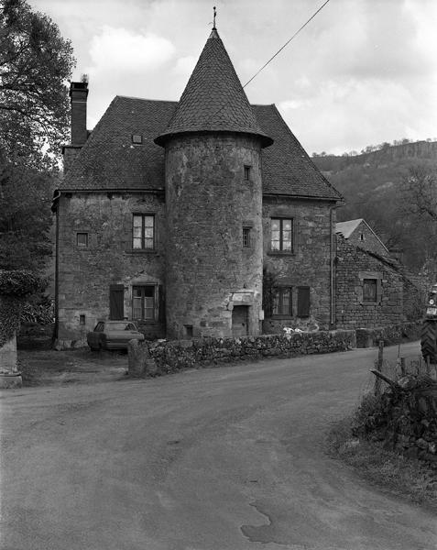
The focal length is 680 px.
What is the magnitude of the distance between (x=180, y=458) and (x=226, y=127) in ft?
61.0

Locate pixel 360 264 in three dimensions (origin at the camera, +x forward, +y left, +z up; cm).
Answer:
(3162, -657, 49)

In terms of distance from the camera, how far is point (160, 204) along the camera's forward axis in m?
29.4

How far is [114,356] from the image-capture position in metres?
24.8

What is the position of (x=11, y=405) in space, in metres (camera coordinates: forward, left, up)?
(13.95, 4.22, -2.66)

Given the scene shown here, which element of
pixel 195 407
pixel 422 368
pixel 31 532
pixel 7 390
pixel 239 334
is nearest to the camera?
pixel 31 532

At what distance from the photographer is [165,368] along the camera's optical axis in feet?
63.6

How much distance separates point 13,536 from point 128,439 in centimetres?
442

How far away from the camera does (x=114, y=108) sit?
32000mm

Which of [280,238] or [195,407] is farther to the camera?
[280,238]

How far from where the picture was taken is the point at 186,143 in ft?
88.8

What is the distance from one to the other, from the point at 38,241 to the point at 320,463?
2907 cm

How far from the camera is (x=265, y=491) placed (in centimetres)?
834

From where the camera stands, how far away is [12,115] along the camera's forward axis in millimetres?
31844

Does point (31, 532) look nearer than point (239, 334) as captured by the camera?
Yes

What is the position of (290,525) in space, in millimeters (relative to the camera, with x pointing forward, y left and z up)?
(7145, -757, -2619)

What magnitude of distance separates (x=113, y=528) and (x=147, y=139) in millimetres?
25823

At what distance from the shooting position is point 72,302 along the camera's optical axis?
28.8 m

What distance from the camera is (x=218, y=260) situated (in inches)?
1054

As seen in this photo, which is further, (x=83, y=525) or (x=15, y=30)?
(x=15, y=30)

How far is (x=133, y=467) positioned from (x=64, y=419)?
371 cm

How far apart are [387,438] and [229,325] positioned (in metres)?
17.0

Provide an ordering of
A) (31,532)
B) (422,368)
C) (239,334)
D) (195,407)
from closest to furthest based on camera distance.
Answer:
(31,532)
(422,368)
(195,407)
(239,334)
